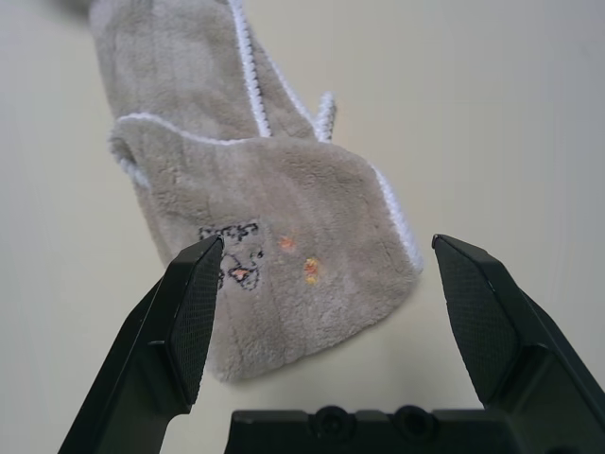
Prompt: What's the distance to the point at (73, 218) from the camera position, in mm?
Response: 253 millimeters

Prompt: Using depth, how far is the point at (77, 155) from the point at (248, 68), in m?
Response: 0.139 meters

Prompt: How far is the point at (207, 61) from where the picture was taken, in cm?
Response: 27.8 centimeters

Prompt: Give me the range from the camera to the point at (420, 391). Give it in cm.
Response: 23.8 centimeters

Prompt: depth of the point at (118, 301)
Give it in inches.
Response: 9.6 inches

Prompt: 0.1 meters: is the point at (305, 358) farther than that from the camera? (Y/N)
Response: Y

